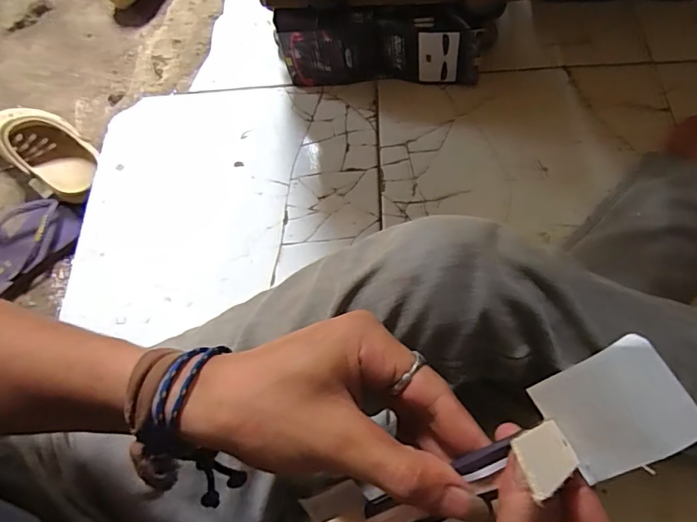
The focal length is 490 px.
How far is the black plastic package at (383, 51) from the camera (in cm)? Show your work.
Edges: (275, 41), (494, 37)
Real size ≈ 30.2 cm
Size in the image = √((494 − 275)² + (41 − 37)²) = 219 px
Distance from the camera = focal length × real size / size in the image = 490 × 30.2 / 219 = 67.6 cm
